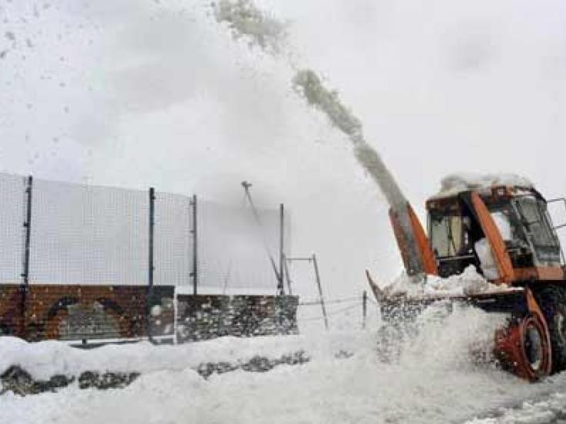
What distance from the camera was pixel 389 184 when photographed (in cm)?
978

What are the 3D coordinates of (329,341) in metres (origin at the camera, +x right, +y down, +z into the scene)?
(0.79, 2.22, 11.42)

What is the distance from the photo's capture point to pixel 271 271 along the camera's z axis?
13.7m

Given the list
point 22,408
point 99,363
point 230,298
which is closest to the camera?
point 22,408

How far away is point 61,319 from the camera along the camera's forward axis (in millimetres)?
10423

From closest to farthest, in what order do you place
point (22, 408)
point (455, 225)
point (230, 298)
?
point (22, 408) → point (455, 225) → point (230, 298)

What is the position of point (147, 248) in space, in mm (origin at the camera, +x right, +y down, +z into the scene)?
(-2228, 612, 11343)

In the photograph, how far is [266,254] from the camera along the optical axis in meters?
13.6

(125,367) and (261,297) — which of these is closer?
(125,367)

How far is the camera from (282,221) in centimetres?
1399

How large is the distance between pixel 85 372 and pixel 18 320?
1876 mm

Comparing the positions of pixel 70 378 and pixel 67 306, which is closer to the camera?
pixel 70 378

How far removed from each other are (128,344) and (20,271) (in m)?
1.87

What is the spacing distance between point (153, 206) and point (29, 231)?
84.0 inches

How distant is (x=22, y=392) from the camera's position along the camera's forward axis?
8.04 meters

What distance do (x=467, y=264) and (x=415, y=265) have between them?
889 mm

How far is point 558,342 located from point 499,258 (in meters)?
1.99

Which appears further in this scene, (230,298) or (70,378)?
(230,298)

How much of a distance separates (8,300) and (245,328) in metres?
4.51

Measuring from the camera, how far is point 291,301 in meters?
13.9

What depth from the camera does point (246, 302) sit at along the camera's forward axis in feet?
42.8

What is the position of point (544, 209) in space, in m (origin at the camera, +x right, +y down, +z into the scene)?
(4.60, -0.04, 11.47)

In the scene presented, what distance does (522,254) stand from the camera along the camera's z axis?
33.3 ft
